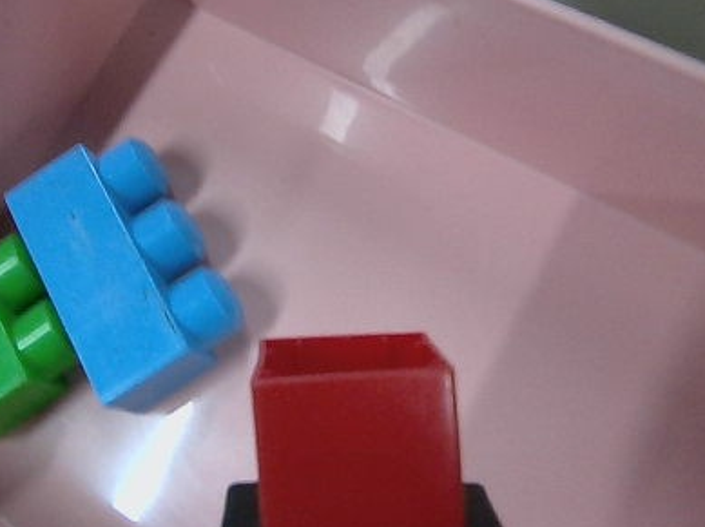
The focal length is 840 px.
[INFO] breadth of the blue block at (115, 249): 60 mm
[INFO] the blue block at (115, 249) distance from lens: 318 mm
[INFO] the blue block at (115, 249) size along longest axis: 101 mm
